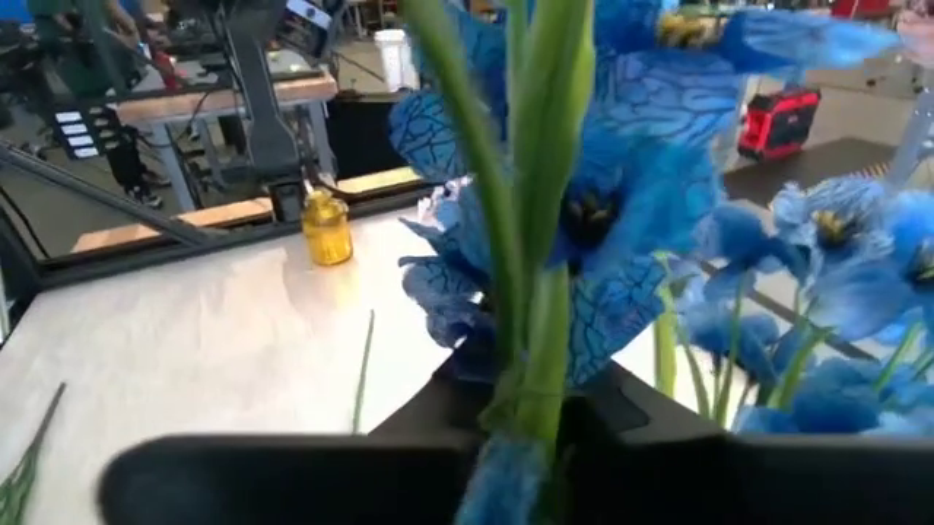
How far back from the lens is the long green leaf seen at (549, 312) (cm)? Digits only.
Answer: 7.4
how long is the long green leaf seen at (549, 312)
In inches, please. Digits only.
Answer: 1.0
